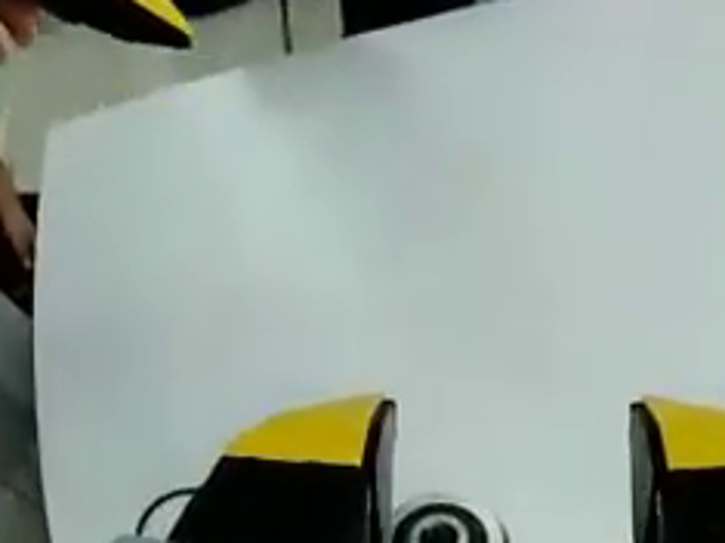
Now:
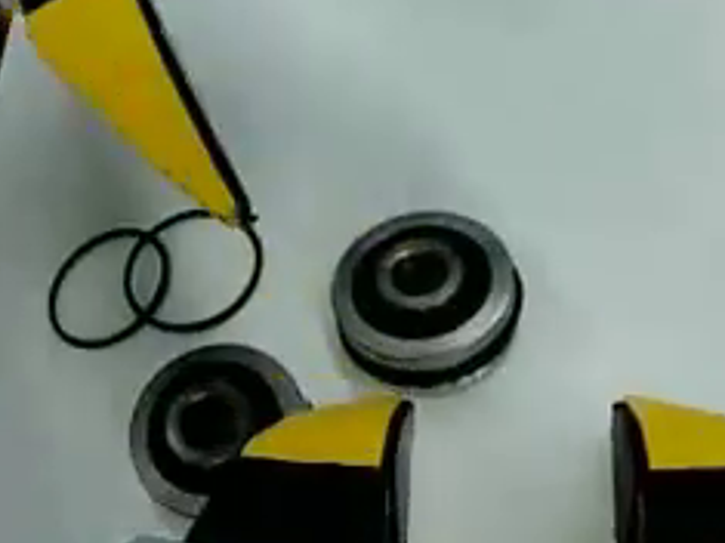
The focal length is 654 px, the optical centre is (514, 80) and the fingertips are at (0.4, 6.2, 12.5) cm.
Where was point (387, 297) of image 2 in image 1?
out of view
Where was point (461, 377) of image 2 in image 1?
out of view
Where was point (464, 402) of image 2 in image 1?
out of view
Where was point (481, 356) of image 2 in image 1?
out of view
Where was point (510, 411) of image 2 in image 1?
out of view
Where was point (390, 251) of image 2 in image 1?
[416, 523]
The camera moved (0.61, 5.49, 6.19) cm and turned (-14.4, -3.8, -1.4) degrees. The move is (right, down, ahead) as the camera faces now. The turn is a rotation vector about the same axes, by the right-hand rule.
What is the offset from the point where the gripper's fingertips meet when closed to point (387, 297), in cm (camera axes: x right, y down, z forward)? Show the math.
In image 1: out of view, so can't triangulate
Depth by eye ≈ 13.4 cm
Right of the camera ≈ -2.8 cm
Down from the camera ≈ 4.7 cm
From the fingertips = (right, down, depth) - fingertips = (-2.8, 4.7, 13.4) - (0.4, 6.2, 12.5) = (-3.2, -1.5, 0.9) cm
Between the fingers? maybe
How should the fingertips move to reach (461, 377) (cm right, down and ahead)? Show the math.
In image 1: out of view, so can't triangulate
Depth by eye ≈ 13.2 cm
Right of the camera ≈ -1.2 cm
Down from the camera ≈ 6.5 cm
From the fingertips = (right, down, depth) - fingertips = (-1.2, 6.5, 13.2) - (0.4, 6.2, 12.5) = (-1.6, 0.3, 0.7) cm
Between the fingers? maybe
